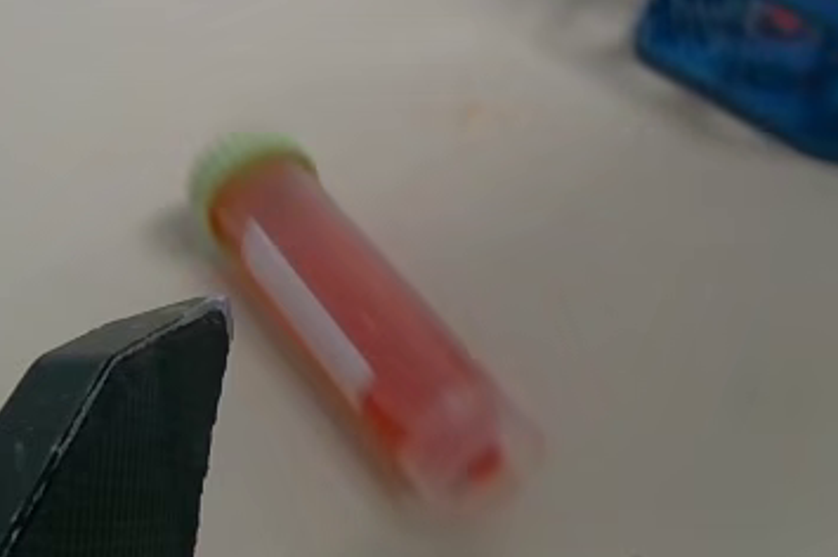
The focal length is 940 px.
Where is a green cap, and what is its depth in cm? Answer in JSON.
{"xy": [244, 152], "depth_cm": 23.0}
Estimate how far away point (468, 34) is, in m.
0.318
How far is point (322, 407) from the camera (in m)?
0.200
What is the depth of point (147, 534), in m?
0.078
